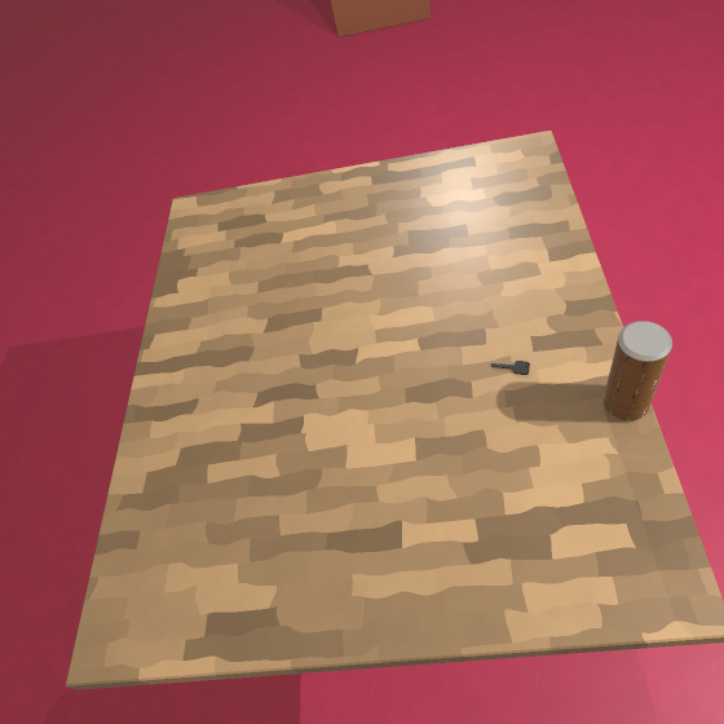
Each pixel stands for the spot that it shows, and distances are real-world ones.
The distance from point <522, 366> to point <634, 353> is 7 inches.
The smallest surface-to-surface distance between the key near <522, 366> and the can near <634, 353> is 4 inches.
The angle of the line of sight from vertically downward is 37 deg.
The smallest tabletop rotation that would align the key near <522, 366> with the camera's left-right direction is 15 deg.
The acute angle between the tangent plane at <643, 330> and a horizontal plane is 0 deg.
